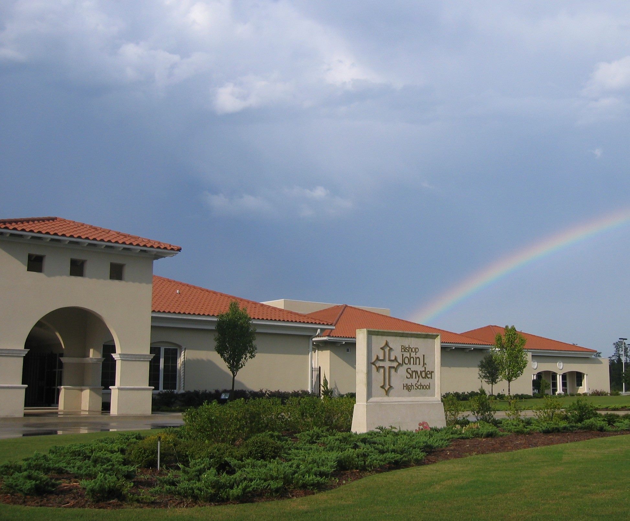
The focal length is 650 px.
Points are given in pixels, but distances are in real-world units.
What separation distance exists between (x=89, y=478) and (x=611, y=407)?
26082 mm

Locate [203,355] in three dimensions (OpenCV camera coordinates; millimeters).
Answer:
(-4985, 4255, 28906)

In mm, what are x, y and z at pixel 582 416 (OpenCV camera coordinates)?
(7086, 4134, 17141)

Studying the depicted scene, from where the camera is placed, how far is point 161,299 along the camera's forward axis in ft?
95.9

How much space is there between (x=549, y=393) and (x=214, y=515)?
154 ft

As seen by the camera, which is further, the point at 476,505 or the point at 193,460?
the point at 193,460

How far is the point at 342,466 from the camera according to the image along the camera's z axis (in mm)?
10344

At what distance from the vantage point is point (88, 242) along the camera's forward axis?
2231 cm

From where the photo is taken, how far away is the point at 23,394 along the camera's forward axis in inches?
831

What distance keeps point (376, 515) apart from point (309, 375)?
975 inches

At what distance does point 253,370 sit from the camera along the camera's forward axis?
1192 inches

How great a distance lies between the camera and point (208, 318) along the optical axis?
1125 inches

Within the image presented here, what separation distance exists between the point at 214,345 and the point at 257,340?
7.34 ft

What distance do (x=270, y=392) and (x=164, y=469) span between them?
786 inches

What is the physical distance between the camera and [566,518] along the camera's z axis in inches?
281

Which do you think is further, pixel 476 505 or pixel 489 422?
pixel 489 422

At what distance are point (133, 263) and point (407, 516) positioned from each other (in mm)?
18515

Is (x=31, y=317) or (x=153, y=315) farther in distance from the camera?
(x=153, y=315)

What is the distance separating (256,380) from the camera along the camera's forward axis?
30344mm

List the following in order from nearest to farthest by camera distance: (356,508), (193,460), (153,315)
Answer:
(356,508), (193,460), (153,315)

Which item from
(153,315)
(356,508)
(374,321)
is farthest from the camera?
(374,321)

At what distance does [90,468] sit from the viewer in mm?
9227

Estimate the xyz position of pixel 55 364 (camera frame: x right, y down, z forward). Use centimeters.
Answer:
(-1134, 453, 2828)
